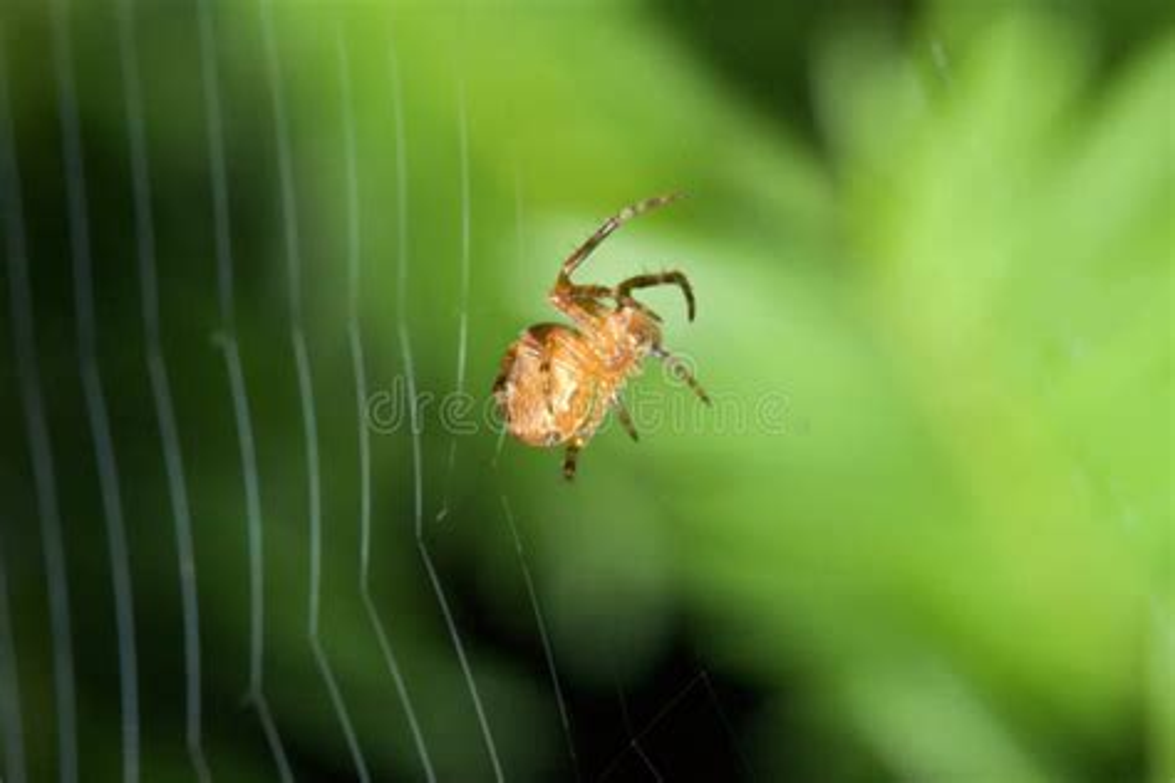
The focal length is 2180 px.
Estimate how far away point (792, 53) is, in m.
0.079
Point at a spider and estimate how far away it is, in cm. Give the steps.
Location: (586, 353)
Edge pixels: (529, 444), (677, 194)
Size in pixels = √((677 - 529)² + (444 - 194)²) = 291 px
True size ≈ 1.3 cm
Distance from the camera = focal length × true size / size in pixels = 2180 × 1.3 / 291 = 9.7 cm
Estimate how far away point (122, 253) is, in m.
0.090
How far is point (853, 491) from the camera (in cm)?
6.9
